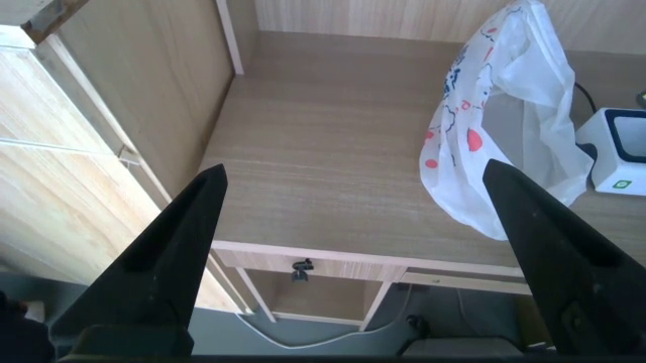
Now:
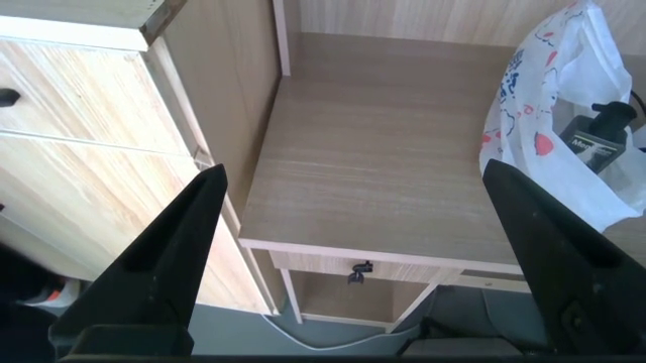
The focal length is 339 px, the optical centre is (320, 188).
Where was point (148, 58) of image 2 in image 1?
[43, 56]
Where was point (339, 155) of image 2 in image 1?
[284, 153]
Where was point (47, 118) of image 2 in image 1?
out of view
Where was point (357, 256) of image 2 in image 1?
[294, 254]
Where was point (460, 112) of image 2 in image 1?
[411, 109]
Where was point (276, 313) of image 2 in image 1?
[249, 311]
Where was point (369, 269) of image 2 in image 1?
[310, 267]
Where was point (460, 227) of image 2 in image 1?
[398, 224]
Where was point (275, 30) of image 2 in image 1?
[222, 28]
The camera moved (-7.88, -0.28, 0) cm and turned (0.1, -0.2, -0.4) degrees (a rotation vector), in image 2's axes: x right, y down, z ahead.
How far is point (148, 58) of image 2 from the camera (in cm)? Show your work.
Same point in image 1: (43, 56)
Lens distortion: small
With the camera's turn undone = (43, 56) rotated by (-0.1, 0.2, 0.4) degrees = (46, 55)
Parallax in x = 46 - 148 = -102 px
Pixels from centre = 46 - 320 = -274 px
Depth = (focal length * move right - pixels from centre * move ahead) / parallax = (339 * (-7.88) - (-274) * 0) / (-102) = (-2671.32 - 0) / (-102) = -2671.32 / (-102) = 26.2 cm
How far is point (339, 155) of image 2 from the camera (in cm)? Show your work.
Same point in image 1: (284, 153)
Lens distortion: small
With the camera's turn undone = (284, 153) rotated by (-0.1, 0.2, 0.4) degrees = (285, 153)
Parallax in x = 285 - 339 = -54 px
Pixels from centre = 285 - 320 = -35 px
Depth = (focal length * move right - pixels from centre * move ahead) / parallax = (339 * (-7.88) - (-35) * 0) / (-54) = (-2671.32 - 0) / (-54) = -2671.32 / (-54) = 49.5 cm
